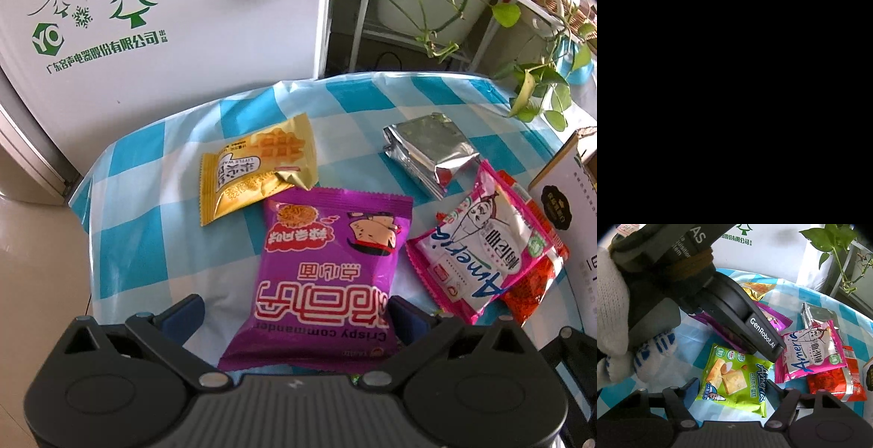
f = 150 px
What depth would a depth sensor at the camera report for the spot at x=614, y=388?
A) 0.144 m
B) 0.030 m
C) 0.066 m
A) 0.144 m

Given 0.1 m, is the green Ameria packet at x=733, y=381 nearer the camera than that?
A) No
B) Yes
A) No

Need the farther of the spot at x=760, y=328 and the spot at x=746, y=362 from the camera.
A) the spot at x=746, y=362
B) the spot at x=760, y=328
A) the spot at x=746, y=362

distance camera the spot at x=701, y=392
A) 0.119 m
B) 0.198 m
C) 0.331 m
A) 0.119 m

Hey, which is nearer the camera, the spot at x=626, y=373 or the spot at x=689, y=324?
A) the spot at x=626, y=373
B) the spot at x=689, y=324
A) the spot at x=626, y=373

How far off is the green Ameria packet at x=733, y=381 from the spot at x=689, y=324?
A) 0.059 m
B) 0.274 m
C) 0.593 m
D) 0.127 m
D) 0.127 m

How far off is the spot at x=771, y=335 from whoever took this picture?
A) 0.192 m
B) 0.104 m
B) 0.104 m

